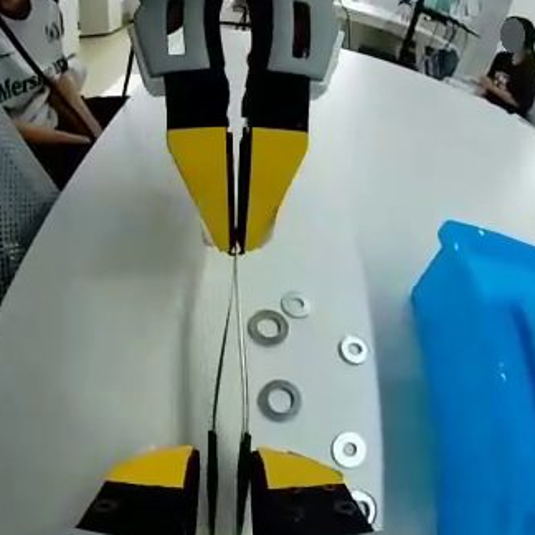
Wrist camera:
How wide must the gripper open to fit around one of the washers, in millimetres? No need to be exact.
19 millimetres
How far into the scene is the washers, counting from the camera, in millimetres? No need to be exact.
146 millimetres
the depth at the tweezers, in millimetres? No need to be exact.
156 millimetres
